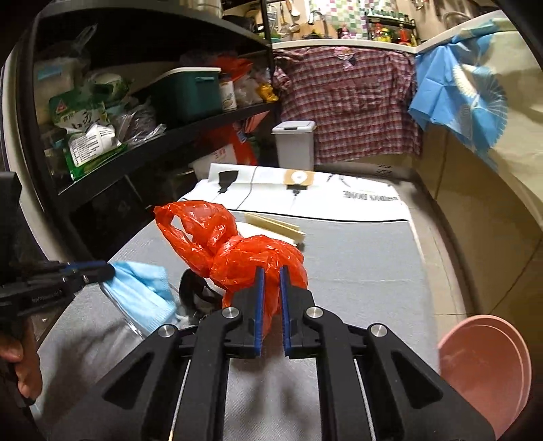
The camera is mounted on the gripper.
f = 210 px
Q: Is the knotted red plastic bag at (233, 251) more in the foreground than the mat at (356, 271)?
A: Yes
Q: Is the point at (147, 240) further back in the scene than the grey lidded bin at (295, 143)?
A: No
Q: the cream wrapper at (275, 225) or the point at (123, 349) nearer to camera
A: The point at (123, 349)
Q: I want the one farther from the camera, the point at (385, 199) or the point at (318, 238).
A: The point at (385, 199)
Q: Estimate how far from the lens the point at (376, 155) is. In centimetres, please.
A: 107.7 centimetres
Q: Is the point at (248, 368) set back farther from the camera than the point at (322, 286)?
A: No
